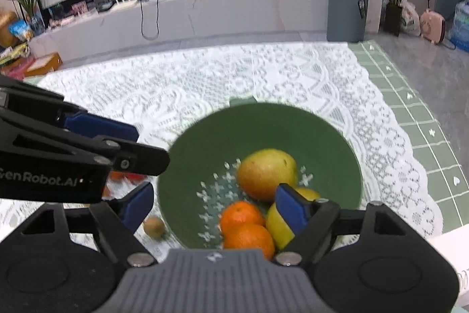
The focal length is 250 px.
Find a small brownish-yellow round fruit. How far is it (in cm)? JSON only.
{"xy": [268, 168], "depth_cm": 25.5}
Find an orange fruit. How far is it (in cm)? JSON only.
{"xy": [246, 235], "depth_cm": 20.5}
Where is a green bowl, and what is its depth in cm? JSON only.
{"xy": [197, 186], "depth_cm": 29.9}
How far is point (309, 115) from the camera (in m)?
0.27
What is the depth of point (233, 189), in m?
0.31
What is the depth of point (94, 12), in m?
1.64
